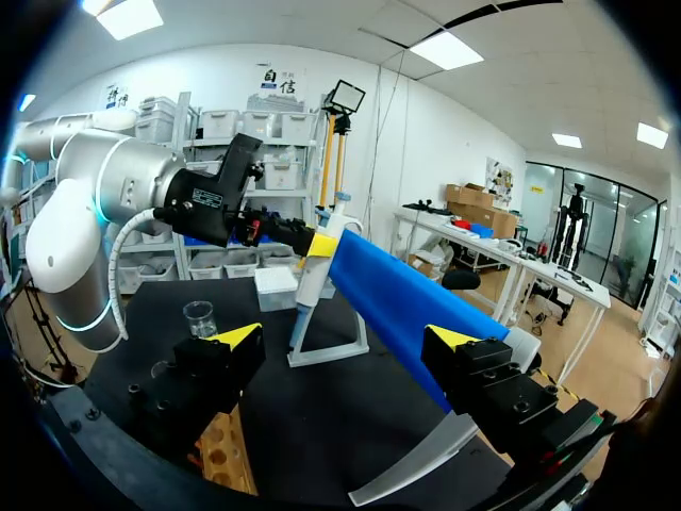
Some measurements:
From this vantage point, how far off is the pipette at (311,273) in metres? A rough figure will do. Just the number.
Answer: 0.3
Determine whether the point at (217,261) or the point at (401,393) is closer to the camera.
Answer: point at (401,393)
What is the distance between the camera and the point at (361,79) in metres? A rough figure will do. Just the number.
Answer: 2.1
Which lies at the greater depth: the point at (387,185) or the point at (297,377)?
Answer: point at (387,185)
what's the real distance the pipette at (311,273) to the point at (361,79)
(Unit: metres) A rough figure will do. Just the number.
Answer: 2.7
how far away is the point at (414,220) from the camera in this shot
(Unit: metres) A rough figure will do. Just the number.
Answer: 2.2
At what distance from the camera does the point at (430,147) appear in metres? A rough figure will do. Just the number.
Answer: 2.7
